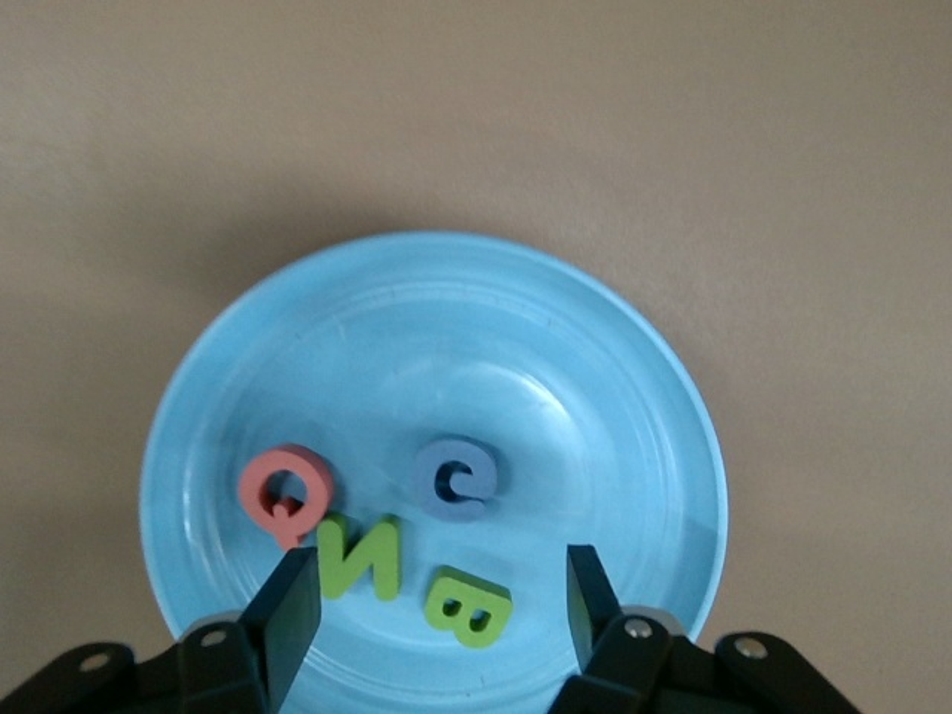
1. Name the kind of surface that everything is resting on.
A plain tan or brown surface
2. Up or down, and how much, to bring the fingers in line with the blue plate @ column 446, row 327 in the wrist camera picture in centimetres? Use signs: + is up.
+6.6
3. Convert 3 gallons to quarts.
12 quarts
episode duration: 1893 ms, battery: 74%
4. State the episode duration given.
The episode duration is 1893 ms.
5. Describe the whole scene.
A round blue plate sits on a plain tan surface, holding four letter-shaped pieces: a red Q, a blue C or G, a green N and a green B. Two black gripper fingers reach in from the bottom edge of the view.
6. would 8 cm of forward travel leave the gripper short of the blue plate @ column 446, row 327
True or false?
False
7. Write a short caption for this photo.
Colorful letters on a blue plate
